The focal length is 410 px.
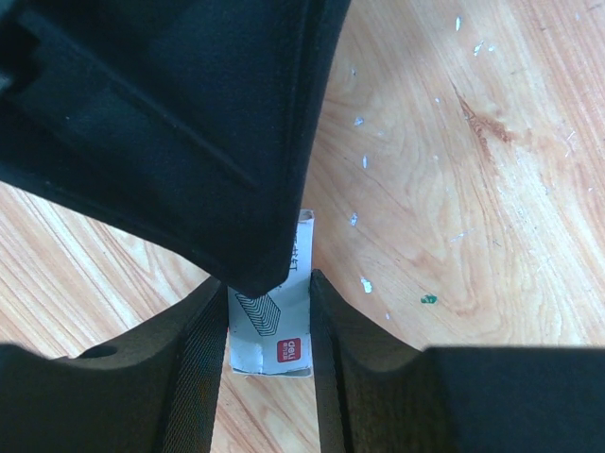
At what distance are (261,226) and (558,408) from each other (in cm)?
6.6

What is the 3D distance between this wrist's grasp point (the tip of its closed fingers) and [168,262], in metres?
0.04

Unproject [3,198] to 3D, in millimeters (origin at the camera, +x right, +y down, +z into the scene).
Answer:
(-107, -10, 140)

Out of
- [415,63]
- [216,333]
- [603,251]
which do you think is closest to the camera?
[216,333]

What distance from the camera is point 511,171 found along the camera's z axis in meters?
0.15

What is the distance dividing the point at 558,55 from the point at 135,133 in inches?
5.64

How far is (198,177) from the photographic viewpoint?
7.9 centimetres

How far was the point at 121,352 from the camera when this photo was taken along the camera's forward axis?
0.07m

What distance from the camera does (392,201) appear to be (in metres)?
0.15

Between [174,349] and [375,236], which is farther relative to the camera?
[375,236]

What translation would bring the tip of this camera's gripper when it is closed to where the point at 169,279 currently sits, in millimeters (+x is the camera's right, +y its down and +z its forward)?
(-38, 1, 2)

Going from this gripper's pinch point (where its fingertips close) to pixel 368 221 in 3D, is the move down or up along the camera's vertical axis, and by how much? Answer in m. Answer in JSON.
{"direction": "up", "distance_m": 0.021}

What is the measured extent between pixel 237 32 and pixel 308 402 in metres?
0.15

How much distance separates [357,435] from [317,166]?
0.324 ft

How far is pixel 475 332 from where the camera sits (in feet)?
0.54

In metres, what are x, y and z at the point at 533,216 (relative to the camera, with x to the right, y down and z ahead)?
(0.086, -0.004, 0.154)

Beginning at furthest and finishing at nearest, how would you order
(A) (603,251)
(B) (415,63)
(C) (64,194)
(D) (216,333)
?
(A) (603,251) > (B) (415,63) > (D) (216,333) > (C) (64,194)

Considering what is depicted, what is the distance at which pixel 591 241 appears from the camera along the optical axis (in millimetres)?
158

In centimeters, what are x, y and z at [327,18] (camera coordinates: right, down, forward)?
(0.4, -3.1, 6.1)

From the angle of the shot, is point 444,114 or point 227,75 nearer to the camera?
point 227,75

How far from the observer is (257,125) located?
0.246 feet

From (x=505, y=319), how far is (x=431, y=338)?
0.03 meters

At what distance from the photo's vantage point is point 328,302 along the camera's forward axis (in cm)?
10.9

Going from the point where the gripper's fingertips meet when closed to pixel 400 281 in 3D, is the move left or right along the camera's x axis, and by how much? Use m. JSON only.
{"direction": "right", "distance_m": 0.049}

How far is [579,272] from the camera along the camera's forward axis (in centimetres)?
16.1

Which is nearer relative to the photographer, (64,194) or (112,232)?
(64,194)

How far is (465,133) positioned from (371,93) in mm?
36
